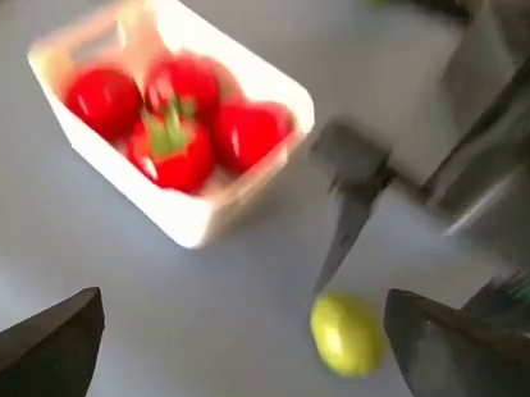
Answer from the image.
Tallying items from right to left across the image, does the tomato at (x=251, y=126) get tallied before the lime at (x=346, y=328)?
=> no
Suppose the tomato at (x=251, y=126) is moved to where the lime now sits. Which way does it go in the image, right or left?
=> right
For the white tray at (x=137, y=30) to come late in a sideways sweep across the picture, which side should the sweep start on, right or left?
=> right
